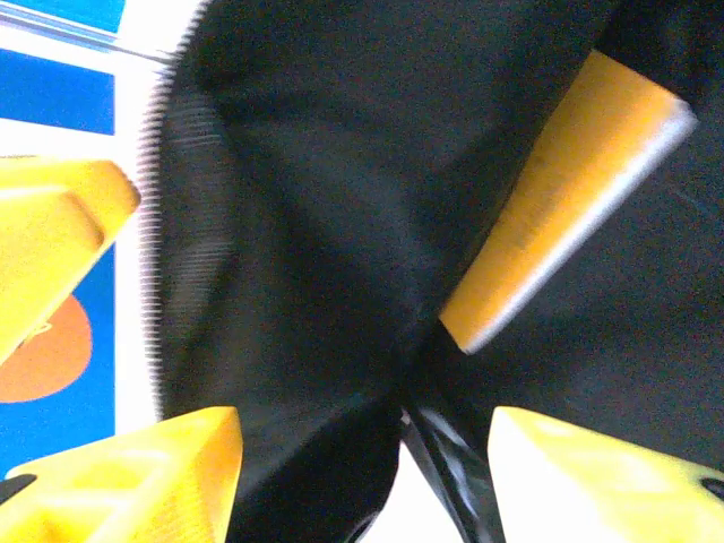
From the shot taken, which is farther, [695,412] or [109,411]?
[109,411]

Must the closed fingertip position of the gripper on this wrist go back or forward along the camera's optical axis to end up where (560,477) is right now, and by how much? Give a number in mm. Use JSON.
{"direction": "back", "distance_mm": 30}

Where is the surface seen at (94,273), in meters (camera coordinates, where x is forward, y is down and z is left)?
(0.627, 0.005, 0.376)

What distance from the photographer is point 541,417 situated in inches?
3.34

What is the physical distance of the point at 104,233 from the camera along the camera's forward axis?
0.097 meters

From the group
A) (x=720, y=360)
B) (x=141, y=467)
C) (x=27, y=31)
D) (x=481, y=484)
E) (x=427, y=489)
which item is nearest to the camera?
(x=141, y=467)

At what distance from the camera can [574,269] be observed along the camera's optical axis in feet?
0.675

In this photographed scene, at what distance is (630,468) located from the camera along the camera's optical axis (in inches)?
2.74

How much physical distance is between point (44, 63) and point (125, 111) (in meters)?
0.112

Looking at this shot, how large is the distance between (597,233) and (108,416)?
2.174 feet

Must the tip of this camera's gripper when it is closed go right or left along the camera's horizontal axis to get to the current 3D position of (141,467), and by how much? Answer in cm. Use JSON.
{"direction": "left", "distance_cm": 3.7}

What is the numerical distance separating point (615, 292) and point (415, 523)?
0.692 ft

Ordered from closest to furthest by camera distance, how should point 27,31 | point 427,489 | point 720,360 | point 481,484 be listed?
point 720,360, point 481,484, point 427,489, point 27,31

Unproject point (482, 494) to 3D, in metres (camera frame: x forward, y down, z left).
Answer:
(0.236, 0.121, -0.066)

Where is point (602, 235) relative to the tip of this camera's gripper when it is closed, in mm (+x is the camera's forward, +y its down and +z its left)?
(102, -49, -107)

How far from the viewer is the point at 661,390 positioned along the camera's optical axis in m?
0.182

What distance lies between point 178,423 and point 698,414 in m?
0.191

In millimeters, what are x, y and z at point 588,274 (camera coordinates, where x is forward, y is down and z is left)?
(201, 2, -105)

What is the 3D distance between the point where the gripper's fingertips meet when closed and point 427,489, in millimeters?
234

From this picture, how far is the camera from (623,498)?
0.198 feet

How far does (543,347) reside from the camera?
21.9cm

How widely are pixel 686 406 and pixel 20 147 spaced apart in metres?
0.758

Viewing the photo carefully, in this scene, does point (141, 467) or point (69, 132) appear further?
point (69, 132)

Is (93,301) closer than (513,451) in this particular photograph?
No

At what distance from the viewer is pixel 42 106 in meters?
0.616

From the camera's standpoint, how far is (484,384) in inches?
9.53

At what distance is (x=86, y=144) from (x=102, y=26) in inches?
6.59
